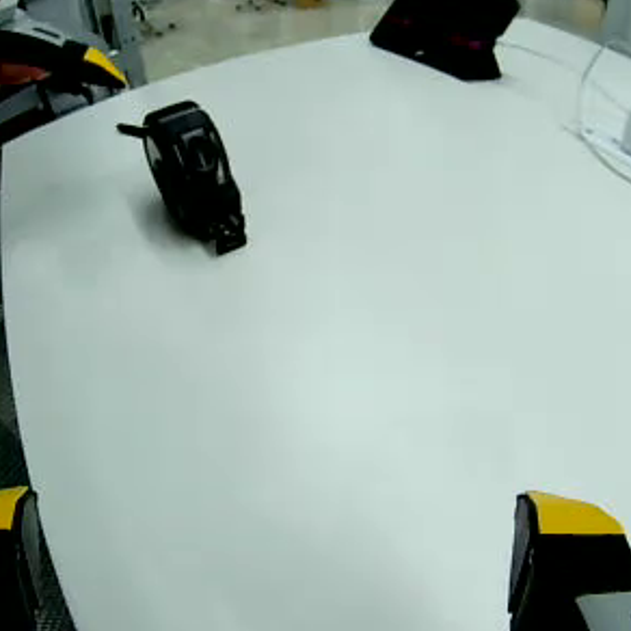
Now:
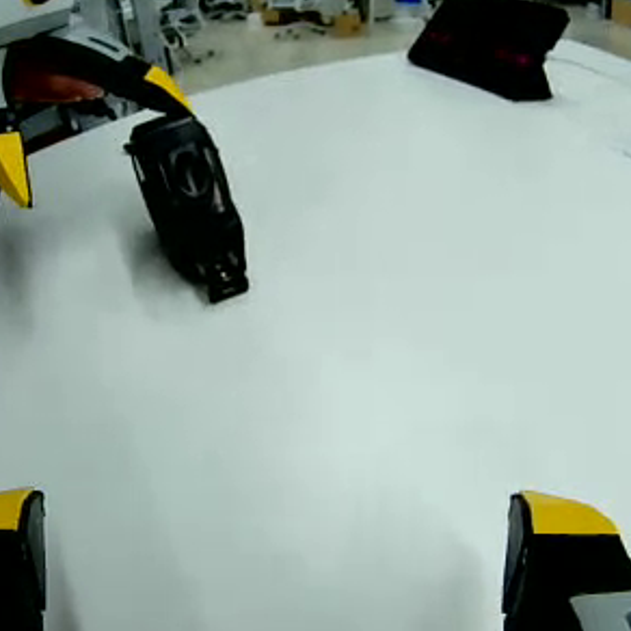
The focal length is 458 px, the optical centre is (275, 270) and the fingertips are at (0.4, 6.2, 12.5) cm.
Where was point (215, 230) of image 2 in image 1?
[218, 197]
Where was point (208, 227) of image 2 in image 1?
[212, 195]
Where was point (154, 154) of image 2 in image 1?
[169, 137]
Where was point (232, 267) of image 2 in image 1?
[234, 226]
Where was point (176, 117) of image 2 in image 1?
[182, 106]
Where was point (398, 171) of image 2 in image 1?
[364, 146]
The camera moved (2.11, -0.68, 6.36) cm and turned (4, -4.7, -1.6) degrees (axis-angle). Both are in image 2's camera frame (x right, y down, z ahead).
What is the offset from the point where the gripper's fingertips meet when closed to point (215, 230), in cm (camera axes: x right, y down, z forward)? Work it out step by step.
Match in image 1: (218, 197)
Lens distortion: small
Without the rotation = (218, 197) rotated by (-4, 4.7, 1.6) degrees = (258, 229)
Parallax in x = 258 - 215 = 43 px
Pixels from centre = 258 - 275 = -17 px
Depth = (focal length * move right - pixels from centre * move ahead) / parallax = (458 * 2.11 - (-17) * 6.36) / 43 = (966.38 - (-108.12)) / 43 = 1074.5 / 43 = 25.0 cm
Right of the camera = (x - centre x) * depth / focal length = (215 - 275) * 25.0 / 458 = -3.3 cm
Down from the camera = (y - centre y) * depth / focal length = (230 - 270) * 25.0 / 458 = -2.2 cm
From the fingertips = (right, down, depth) - fingertips = (-3.3, -2.2, 25.0) - (0.4, 6.2, 12.5) = (-3.7, -8.4, 12.5) cm
Would closing now pinch that exact spot? no
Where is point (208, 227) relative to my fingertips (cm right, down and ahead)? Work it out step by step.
Match in image 1: (212, 195)
Lens distortion: small
Without the rotation = (212, 195) rotated by (-4, 4.7, 1.6) degrees = (252, 227)
Parallax in x = 252 - 208 = 44 px
Pixels from centre = 252 - 275 = -23 px
Depth = (focal length * move right - pixels from centre * move ahead) / parallax = (458 * 2.11 - (-23) * 6.36) / 44 = (966.38 - (-146.28)) / 44 = 1112.66 / 44 = 25.3 cm
Right of the camera = (x - centre x) * depth / focal length = (208 - 275) * 25.3 / 458 = -3.7 cm
Down from the camera = (y - centre y) * depth / focal length = (227 - 270) * 25.3 / 458 = -2.4 cm
From the fingertips = (right, down, depth) - fingertips = (-3.7, -2.4, 25.3) - (0.4, 6.2, 12.5) = (-4.1, -8.6, 12.8) cm
Would closing now pinch that exact spot? no
